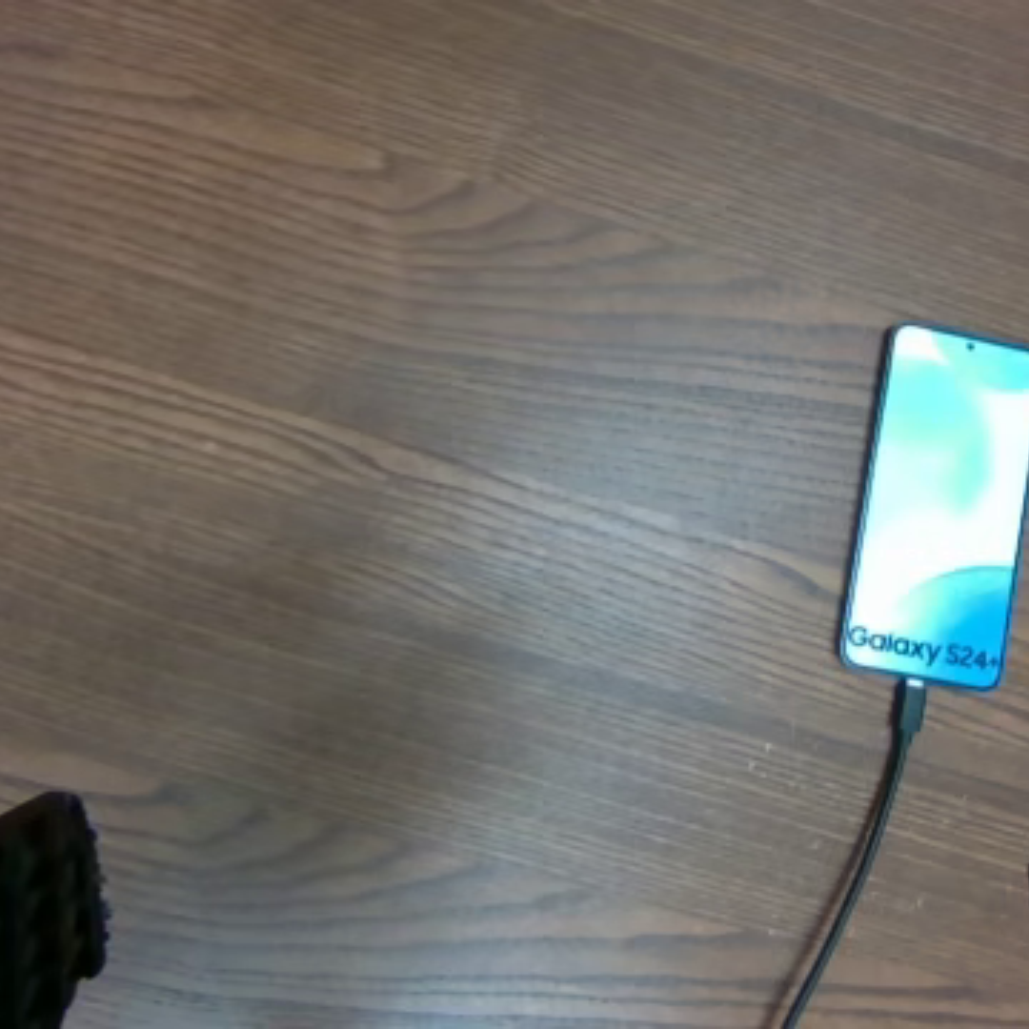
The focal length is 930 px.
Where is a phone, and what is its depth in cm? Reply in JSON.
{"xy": [927, 610], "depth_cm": 41.1}
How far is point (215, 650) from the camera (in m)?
0.39
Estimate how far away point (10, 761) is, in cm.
37.7
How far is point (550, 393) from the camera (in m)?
0.41
